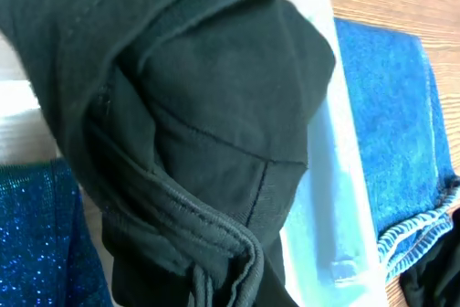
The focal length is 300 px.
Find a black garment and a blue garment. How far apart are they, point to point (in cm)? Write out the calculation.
Black garment: pixel (459, 275), depth ≈ 33.5 cm
Blue garment: pixel (414, 186), depth ≈ 31.3 cm
Offset across the image ≈ 12.4 cm
Depth offset = 33.5 - 31.3 = 2.2 cm
Straight-line distance = sqrt(offset across the image^2 + depth offset^2) = sqrt(12.4^2 + 2.2^2) = 12.6 cm
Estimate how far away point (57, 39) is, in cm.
7.4
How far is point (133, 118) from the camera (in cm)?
7.6
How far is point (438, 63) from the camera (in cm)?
48.5
